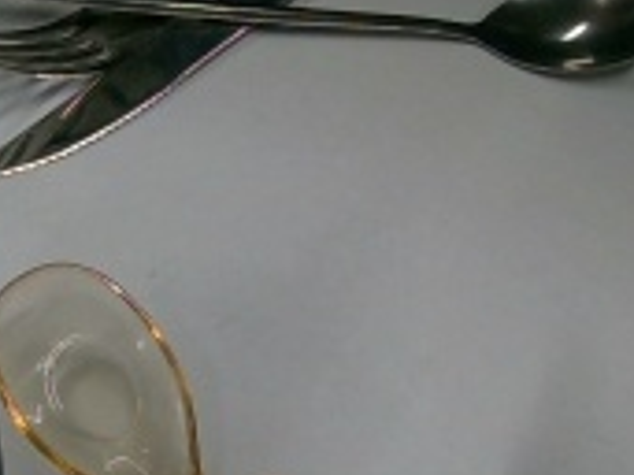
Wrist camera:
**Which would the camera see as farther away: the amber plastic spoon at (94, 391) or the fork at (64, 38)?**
the fork

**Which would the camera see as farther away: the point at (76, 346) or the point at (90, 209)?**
the point at (90, 209)

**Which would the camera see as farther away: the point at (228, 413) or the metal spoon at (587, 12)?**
the metal spoon at (587, 12)

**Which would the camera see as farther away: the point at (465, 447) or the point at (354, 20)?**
the point at (354, 20)

